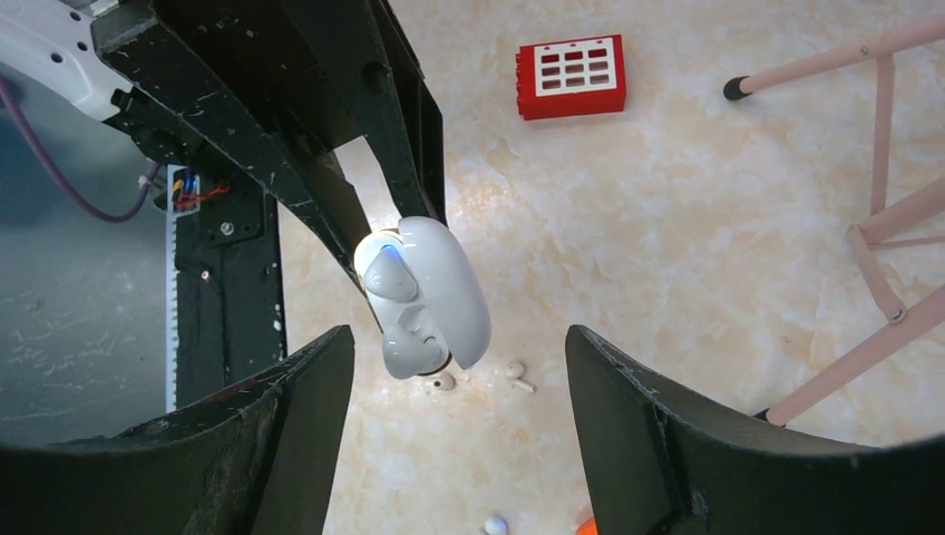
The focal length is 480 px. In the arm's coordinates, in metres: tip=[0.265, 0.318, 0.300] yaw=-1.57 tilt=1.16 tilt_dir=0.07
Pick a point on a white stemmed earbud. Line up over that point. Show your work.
White stemmed earbud: pixel (516, 368)
Where the gripper would land: (461, 338)
Error right in the picture ≈ 0.000 m
Error up in the picture ≈ 0.013 m (measured in the arm's xy plane; from this camera angle, the point appears below the landing spot)
Picture right, in the arm's axes = (cos(yaw), sin(yaw)) = (cos(-1.57), sin(-1.57)) = (0.001, -1.000)
Picture up, in the arm's axes = (-sin(yaw), cos(yaw)) = (1.000, 0.001)
Move = error right × picture right + error up × picture up = 0.000 × (0.001, -1.000) + 0.013 × (1.000, 0.001) = (0.013, 0.000) m
New position = tip + move = (0.265, 0.318) + (0.013, 0.000) = (0.278, 0.318) m
Length of the move = √(0.013² + 0.000²) = 0.013 m
Lined up before moving (within 0.02 m)? 0.013 < 0.02, so yes
